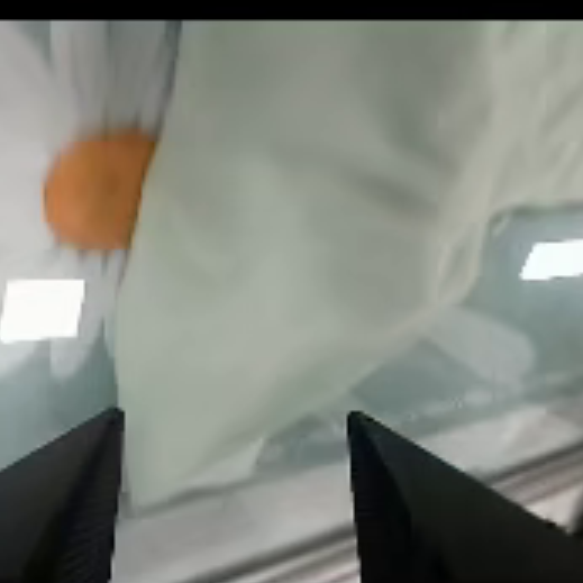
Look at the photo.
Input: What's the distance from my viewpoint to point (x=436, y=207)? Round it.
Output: 30 centimeters
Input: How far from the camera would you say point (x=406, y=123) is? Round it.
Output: 27 centimeters
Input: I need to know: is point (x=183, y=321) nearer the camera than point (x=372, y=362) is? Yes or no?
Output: yes
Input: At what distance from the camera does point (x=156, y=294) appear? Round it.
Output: 24 centimeters
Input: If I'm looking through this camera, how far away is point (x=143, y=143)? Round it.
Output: 21 centimeters
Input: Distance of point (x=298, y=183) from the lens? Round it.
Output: 25 centimeters
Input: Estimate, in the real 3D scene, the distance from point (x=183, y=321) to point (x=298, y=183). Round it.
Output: 6 centimeters
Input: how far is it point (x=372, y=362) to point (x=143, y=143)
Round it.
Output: 15 centimeters
